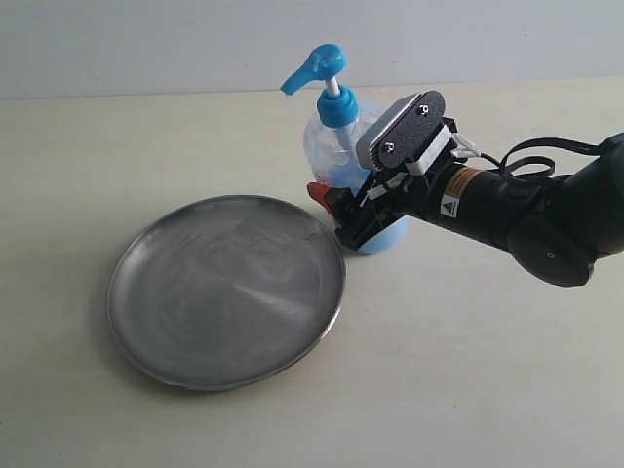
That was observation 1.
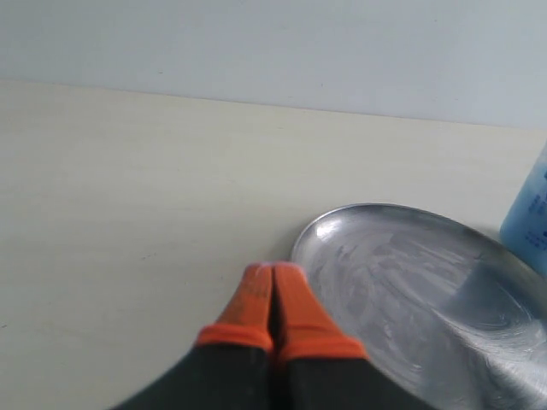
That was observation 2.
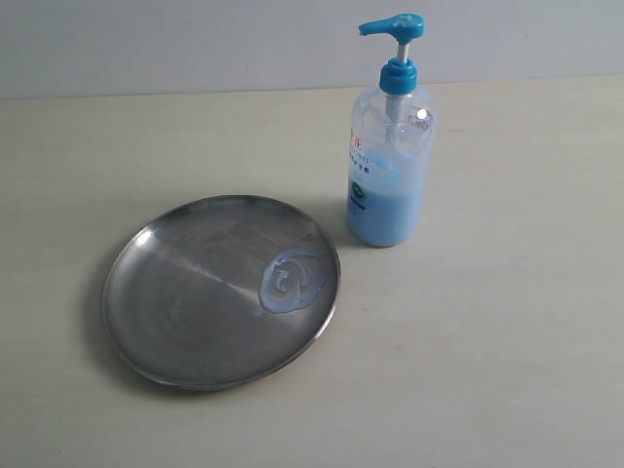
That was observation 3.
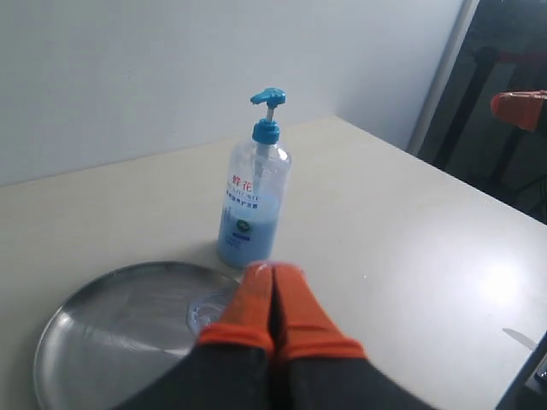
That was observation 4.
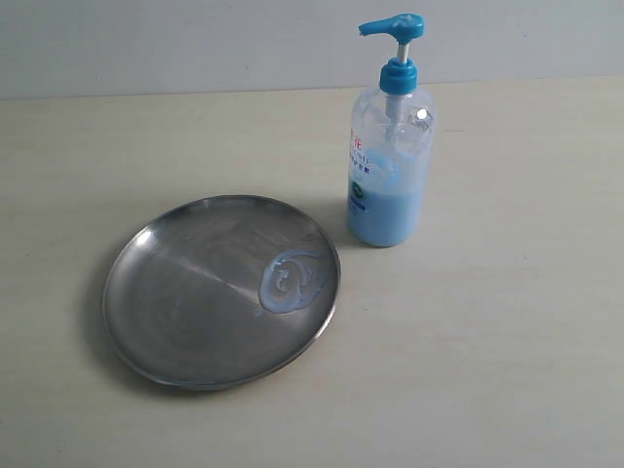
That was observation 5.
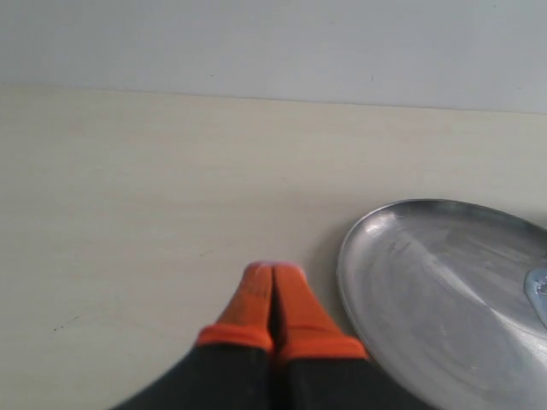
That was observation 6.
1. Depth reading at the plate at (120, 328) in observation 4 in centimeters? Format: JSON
{"answer_cm": 49.3}
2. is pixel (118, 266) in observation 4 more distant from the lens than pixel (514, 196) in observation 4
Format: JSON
{"answer": false}
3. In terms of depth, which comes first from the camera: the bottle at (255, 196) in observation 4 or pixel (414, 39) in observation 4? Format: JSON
{"answer": "bottle at (255, 196) in observation 4"}
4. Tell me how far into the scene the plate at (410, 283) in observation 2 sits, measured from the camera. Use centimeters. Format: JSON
{"answer_cm": 38.4}
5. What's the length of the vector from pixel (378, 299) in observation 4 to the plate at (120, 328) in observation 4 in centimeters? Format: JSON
{"answer_cm": 34.3}
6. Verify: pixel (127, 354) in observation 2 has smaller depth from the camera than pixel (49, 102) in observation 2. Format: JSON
{"answer": true}
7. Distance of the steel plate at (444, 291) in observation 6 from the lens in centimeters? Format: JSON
{"answer_cm": 35.5}
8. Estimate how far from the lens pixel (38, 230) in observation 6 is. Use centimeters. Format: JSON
{"answer_cm": 38.4}
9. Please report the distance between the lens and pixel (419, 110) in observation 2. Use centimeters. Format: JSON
{"answer_cm": 72.5}
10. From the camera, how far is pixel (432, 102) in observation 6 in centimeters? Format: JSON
{"answer_cm": 68.8}
